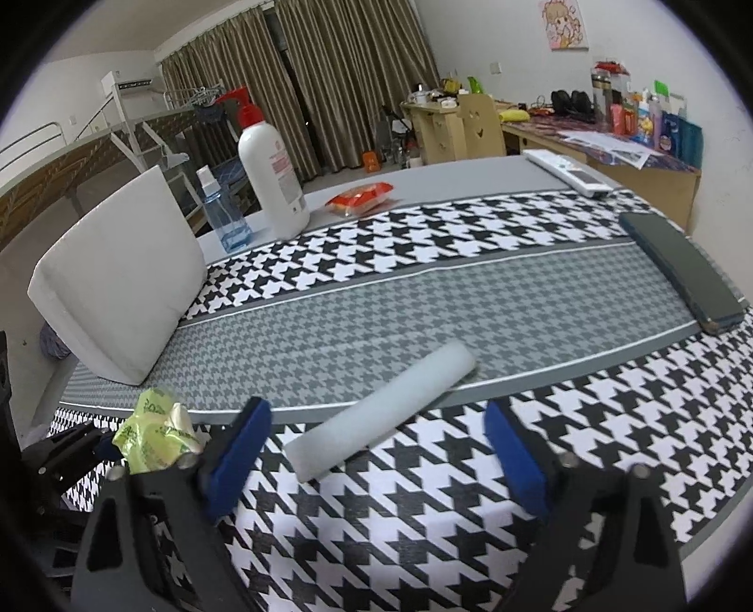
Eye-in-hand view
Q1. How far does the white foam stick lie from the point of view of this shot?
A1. 12.8 centimetres

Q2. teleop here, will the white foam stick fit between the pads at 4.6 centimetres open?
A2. yes

